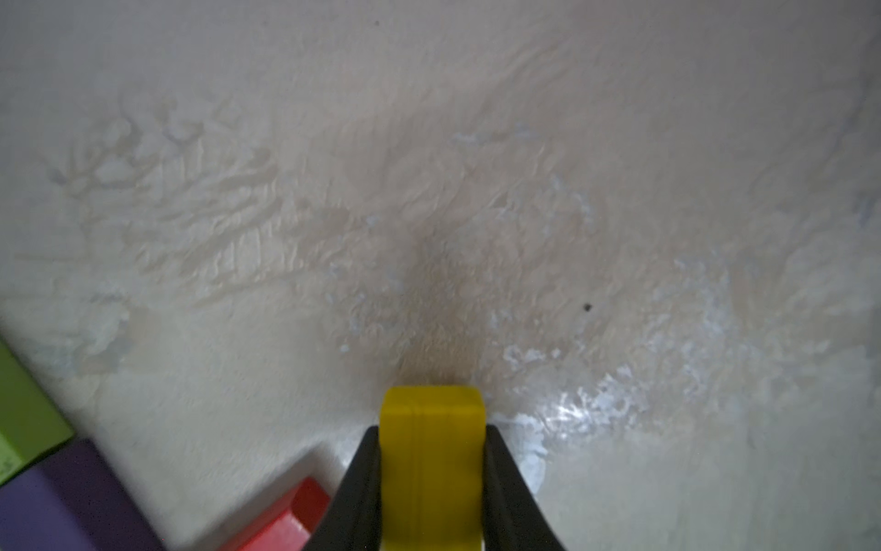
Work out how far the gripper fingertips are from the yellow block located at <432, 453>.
0.014 m

